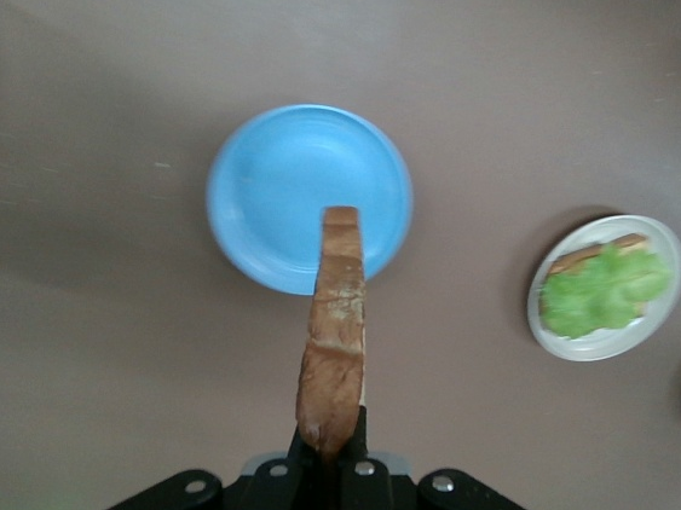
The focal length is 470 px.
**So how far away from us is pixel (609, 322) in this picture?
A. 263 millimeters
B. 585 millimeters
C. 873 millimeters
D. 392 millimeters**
B

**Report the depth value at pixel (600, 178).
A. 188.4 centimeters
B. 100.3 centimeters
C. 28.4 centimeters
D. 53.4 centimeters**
D

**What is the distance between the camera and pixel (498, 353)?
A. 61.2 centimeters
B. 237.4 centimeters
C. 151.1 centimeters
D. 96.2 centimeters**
A

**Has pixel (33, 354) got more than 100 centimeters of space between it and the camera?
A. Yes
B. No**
B

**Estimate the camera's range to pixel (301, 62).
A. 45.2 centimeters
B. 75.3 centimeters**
A

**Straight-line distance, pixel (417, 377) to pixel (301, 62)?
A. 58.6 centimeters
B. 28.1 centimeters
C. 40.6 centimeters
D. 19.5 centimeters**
C

